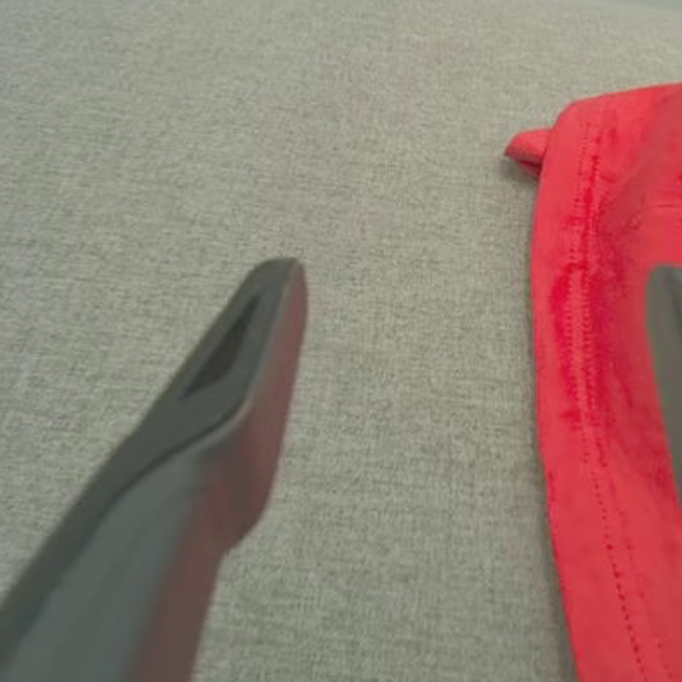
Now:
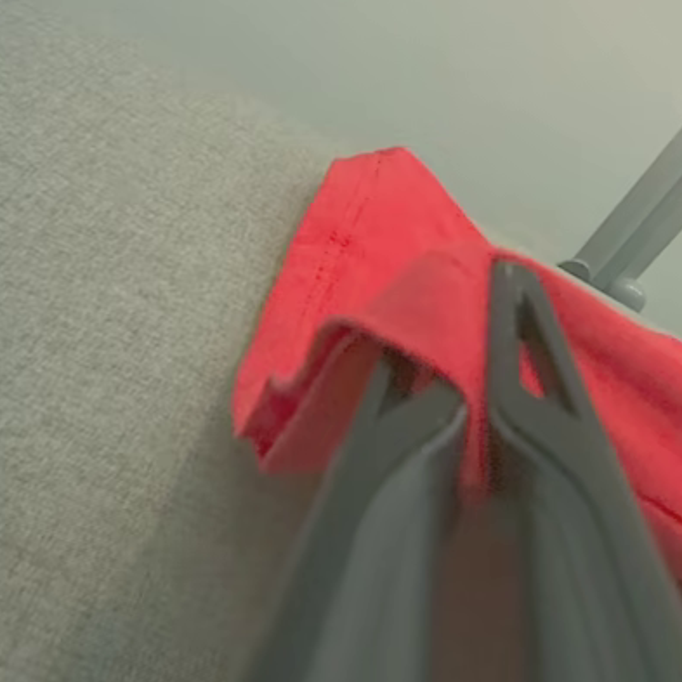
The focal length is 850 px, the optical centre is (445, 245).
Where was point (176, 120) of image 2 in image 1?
out of view
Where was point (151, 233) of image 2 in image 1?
[235, 43]
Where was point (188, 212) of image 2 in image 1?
[260, 26]
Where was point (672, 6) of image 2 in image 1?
out of view
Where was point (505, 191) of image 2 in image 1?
out of view
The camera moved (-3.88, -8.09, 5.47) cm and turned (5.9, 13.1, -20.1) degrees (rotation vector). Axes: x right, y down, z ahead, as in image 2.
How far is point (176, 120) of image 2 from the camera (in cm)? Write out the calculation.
Same point in image 1: out of view, so can't triangulate
Estimated depth: about 33.4 cm
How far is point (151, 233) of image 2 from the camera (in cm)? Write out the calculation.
Same point in image 1: (235, 43)
Lens distortion: small
With the camera's turn undone = (235, 43) rotated by (-5.9, -13.1, 20.1) degrees = (99, 23)
Shift in y = 23 - 233 = -210 px
Pixels from centre = 23 - 245 = -222 px
Depth = (focal length * move down - pixels from centre * move ahead) / shift = (850 * (-8.09) - (-222) * 5.47) / (-210) = (-6876.5 - (-1214.34)) / (-210) = -5662.16 / (-210) = 27.0 cm
